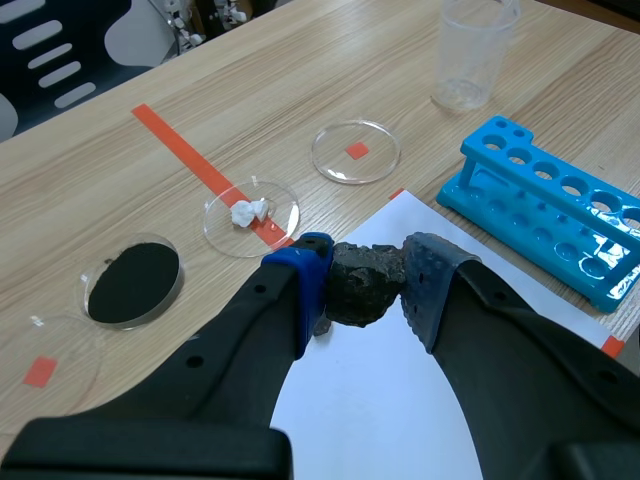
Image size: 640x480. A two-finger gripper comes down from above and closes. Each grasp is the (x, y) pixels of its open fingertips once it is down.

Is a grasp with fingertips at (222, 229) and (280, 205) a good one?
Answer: Yes

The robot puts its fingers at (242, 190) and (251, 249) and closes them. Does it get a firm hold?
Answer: Yes

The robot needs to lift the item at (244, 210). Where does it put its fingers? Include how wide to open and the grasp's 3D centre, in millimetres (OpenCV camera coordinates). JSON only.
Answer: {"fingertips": [[250, 198], [251, 238]], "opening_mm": 45, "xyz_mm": [-65, -26, 355]}

